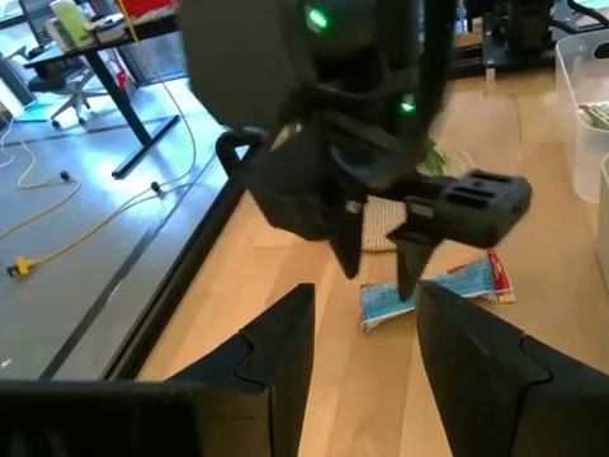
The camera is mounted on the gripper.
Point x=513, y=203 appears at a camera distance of 7.7 in.
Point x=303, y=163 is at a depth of 8.2 in.
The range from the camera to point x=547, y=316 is 11.7 in.
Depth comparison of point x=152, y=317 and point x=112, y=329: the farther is point x=112, y=329.
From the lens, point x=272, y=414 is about 2.5 in away.
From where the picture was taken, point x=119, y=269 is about 78.4 in away.
